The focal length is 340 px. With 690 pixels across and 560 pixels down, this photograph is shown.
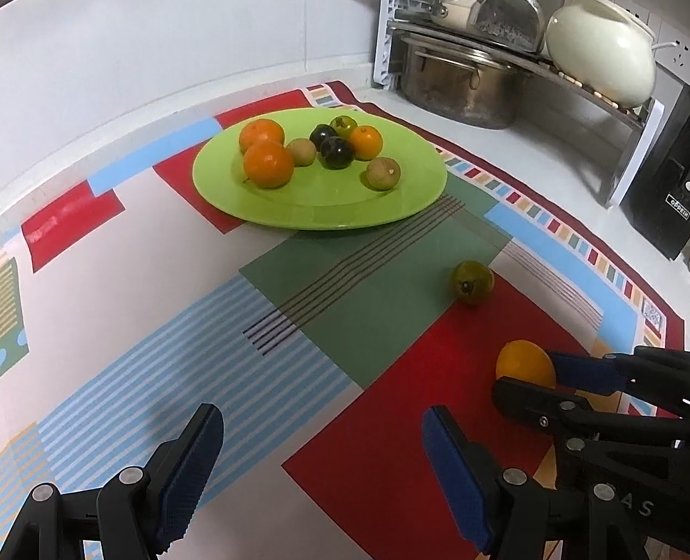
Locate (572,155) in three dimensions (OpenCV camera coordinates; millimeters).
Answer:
(375, -218, 437)

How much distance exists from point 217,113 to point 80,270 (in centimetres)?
23.9

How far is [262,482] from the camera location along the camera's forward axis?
0.418 ft

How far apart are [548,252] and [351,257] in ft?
0.568

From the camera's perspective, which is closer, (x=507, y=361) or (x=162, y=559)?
(x=162, y=559)

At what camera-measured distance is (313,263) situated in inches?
8.54

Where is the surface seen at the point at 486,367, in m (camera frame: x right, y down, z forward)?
(0.081, 0.048, 0.175)

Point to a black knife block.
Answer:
(677, 192)

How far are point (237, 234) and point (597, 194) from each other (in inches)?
17.88

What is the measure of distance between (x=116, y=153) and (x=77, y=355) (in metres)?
0.228

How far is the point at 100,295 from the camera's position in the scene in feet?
0.617

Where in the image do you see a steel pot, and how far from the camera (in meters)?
(458, 86), 0.384 meters

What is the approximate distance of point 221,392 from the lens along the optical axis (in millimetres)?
155

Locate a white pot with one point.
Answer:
[600,56]

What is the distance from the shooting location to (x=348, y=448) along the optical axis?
142 millimetres

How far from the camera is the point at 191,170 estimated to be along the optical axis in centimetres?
29.1

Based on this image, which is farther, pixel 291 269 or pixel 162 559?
pixel 291 269

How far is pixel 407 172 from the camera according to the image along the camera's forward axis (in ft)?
0.936

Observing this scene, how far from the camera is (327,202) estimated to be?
0.833 ft

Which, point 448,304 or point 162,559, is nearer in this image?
point 162,559
